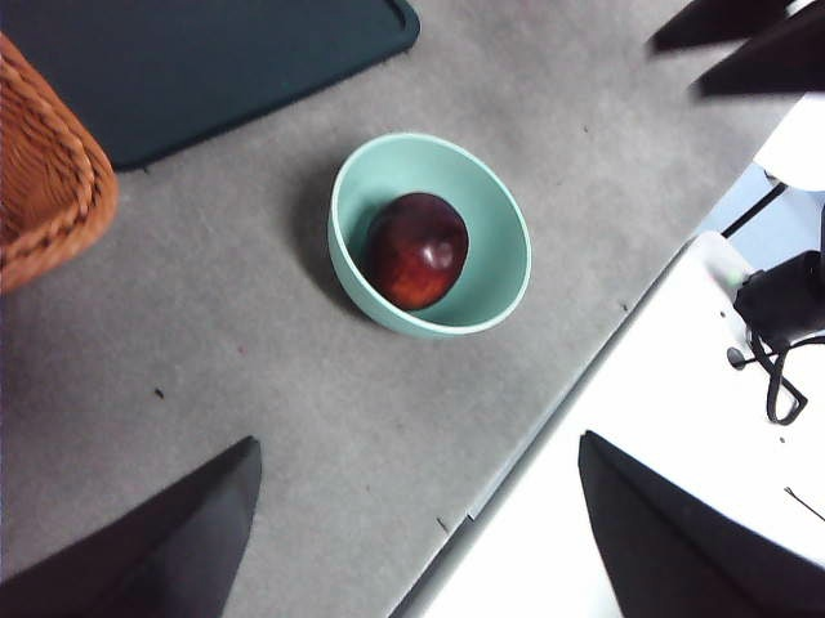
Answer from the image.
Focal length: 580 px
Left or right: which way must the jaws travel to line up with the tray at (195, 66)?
Left.
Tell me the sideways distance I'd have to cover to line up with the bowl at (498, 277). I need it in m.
Right 0.044 metres.
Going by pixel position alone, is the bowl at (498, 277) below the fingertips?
No.
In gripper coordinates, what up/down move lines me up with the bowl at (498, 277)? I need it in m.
Down 0.033 metres.
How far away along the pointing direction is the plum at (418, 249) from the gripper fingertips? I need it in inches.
7.7 inches.
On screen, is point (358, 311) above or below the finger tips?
Above.
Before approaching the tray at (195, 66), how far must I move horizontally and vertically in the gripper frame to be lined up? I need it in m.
Left 0.136 metres, then up 0.084 metres.
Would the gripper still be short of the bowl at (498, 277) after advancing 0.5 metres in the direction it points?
No.
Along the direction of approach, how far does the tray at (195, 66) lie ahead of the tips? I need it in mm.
274 millimetres.
